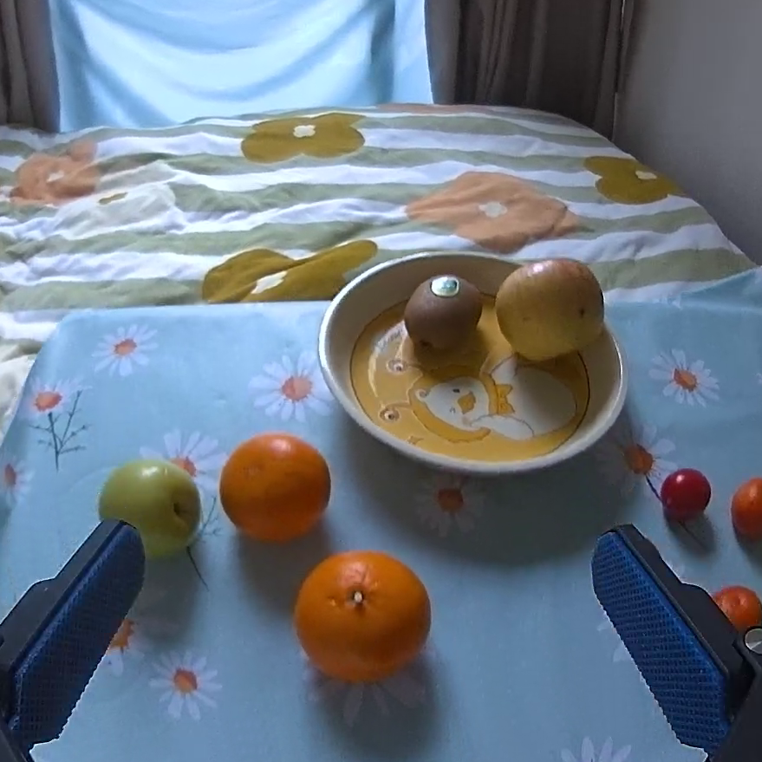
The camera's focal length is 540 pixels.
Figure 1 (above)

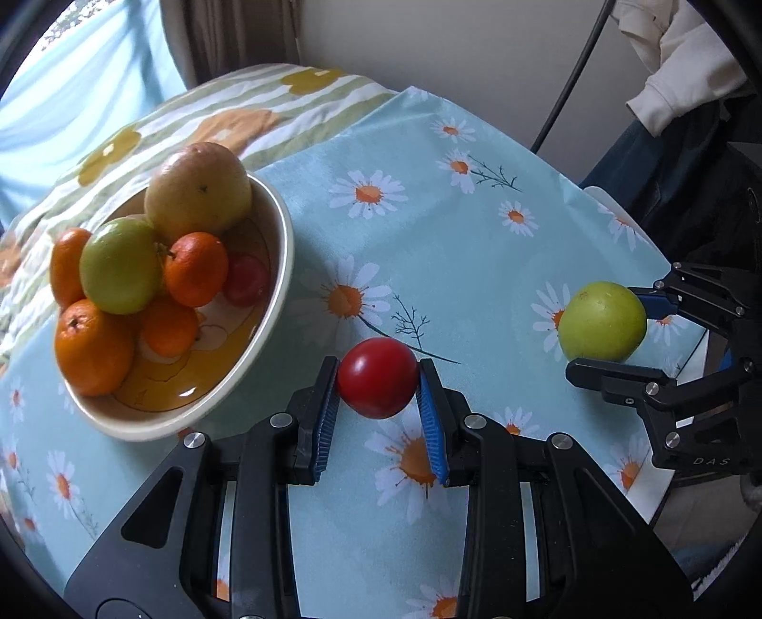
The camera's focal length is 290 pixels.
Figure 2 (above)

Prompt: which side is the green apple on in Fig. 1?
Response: left

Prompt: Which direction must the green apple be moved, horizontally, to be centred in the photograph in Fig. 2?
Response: left

